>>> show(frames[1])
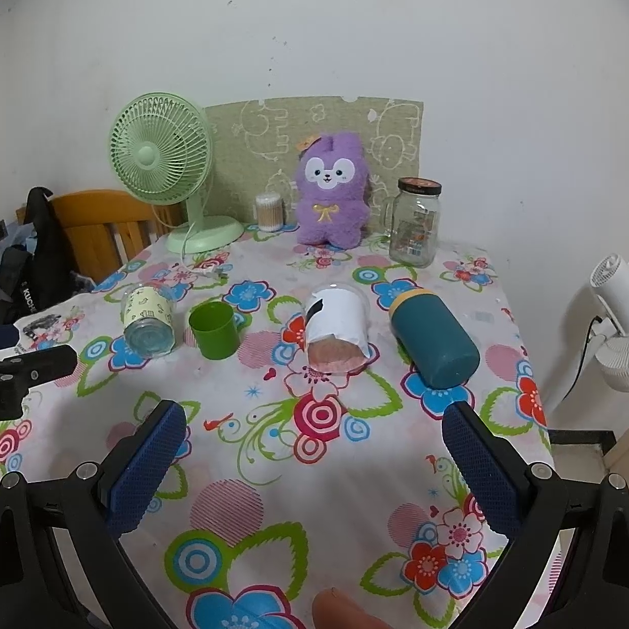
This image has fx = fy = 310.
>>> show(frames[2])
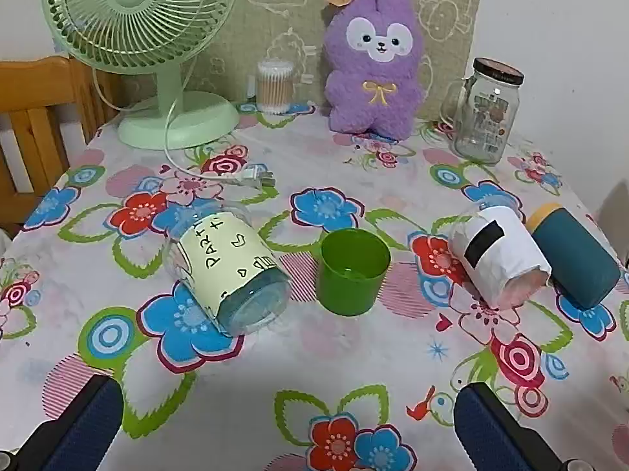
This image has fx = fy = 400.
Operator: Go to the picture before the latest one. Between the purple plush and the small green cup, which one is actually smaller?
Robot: the small green cup
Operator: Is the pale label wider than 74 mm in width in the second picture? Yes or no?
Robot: no
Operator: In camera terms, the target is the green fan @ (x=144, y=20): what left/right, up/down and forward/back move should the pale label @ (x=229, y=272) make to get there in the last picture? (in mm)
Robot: 111 mm left, 255 mm up, 87 mm forward
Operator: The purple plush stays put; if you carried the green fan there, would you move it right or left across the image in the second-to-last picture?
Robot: right
